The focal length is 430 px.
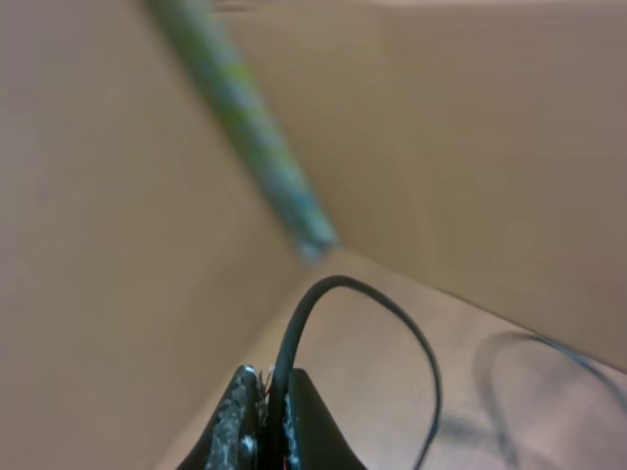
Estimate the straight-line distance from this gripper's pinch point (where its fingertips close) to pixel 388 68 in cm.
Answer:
32.5

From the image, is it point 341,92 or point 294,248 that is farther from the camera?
point 294,248

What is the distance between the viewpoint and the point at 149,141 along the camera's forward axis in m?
0.474

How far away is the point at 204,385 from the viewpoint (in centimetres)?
64.0

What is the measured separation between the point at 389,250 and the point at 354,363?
0.169 metres

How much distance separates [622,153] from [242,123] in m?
0.415

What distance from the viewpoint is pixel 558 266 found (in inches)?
16.33

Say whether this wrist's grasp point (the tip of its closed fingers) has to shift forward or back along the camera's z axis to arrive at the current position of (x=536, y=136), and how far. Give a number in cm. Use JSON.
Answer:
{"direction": "forward", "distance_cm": 22.4}

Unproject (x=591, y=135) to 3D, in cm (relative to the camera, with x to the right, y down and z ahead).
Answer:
(18.2, -6.6, 29.0)

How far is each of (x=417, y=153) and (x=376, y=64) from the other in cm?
9.8

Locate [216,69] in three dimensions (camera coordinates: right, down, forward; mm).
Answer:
(-120, -203, 512)

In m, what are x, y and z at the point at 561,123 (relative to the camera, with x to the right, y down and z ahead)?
(0.167, -0.076, 0.298)

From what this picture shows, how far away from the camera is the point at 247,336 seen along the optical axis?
0.679 m

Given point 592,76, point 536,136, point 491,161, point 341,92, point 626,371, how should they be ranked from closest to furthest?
point 592,76 → point 536,136 → point 491,161 → point 341,92 → point 626,371

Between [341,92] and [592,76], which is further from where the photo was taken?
[341,92]

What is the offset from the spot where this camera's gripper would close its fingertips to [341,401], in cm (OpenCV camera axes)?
(4.4, 18.9, 47.8)

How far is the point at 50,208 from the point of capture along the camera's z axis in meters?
0.416

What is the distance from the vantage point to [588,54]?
0.251 meters

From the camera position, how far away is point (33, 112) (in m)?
0.383

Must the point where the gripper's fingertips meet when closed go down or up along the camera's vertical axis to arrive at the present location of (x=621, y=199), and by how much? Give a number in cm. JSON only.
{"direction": "up", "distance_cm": 6.0}

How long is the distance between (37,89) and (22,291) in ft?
0.671

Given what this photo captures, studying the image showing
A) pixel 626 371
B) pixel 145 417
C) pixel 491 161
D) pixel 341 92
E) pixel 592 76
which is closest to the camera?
pixel 592 76

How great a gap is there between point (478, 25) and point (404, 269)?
0.411 metres

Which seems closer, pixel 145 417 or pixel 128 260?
pixel 128 260

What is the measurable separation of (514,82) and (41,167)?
0.421 m

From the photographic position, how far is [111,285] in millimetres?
487

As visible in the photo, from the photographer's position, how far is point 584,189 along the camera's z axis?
32.9 centimetres
